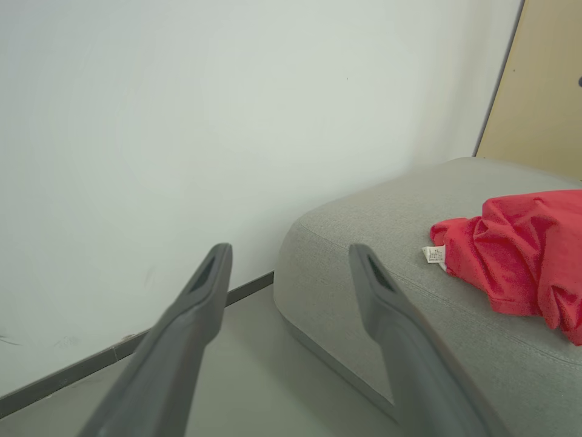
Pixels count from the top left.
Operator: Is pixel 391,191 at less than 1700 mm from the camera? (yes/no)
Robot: yes
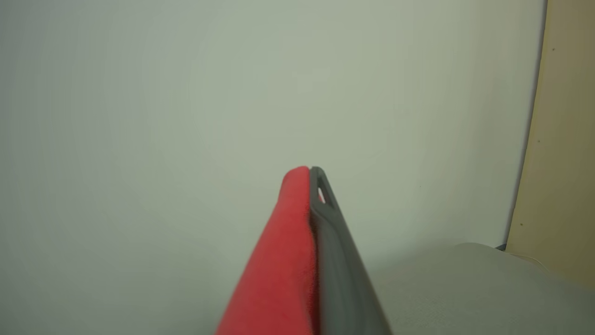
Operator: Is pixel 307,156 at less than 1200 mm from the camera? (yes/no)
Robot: yes
